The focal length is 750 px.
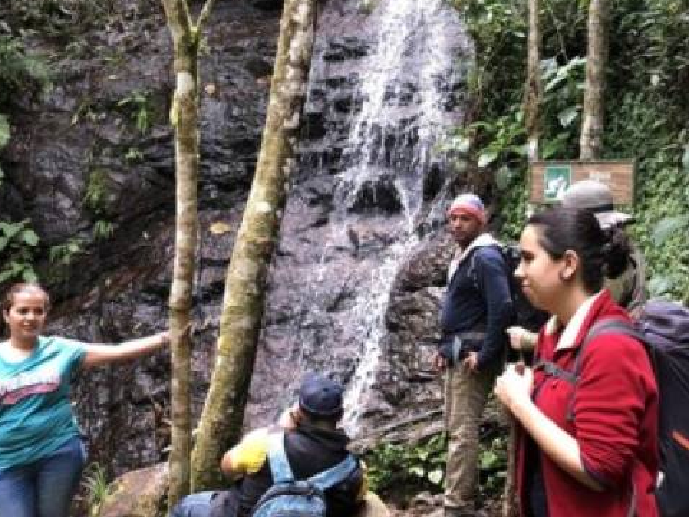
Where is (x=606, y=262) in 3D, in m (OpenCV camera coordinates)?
(0.86, 0.01, 2.39)

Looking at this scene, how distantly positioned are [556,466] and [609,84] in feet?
22.3

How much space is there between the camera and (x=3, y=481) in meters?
4.29

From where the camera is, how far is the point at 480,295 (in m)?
5.02

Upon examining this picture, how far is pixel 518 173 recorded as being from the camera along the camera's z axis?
27.7ft

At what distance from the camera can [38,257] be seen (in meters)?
10.2

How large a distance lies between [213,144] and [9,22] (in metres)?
3.78

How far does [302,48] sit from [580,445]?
365 centimetres

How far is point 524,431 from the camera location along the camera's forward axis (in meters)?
2.15

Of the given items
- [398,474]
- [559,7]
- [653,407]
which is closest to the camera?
[653,407]

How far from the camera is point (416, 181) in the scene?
977 cm

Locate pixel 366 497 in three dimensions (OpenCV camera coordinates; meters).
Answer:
(0.13, 1.38, 4.36)

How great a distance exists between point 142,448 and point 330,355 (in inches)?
87.7

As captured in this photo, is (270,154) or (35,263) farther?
(35,263)

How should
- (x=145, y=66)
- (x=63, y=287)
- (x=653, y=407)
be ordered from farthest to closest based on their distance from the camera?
(x=145, y=66) → (x=63, y=287) → (x=653, y=407)

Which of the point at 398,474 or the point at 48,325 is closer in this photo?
the point at 398,474

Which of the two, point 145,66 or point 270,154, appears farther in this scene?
point 145,66

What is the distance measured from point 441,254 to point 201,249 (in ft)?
10.6

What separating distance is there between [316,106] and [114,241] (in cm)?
338

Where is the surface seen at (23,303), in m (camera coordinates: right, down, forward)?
(-1.72, 0.24, 4.27)

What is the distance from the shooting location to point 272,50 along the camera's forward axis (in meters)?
12.0

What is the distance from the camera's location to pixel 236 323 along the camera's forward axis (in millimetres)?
4693

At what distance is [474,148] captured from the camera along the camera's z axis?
9.11 m
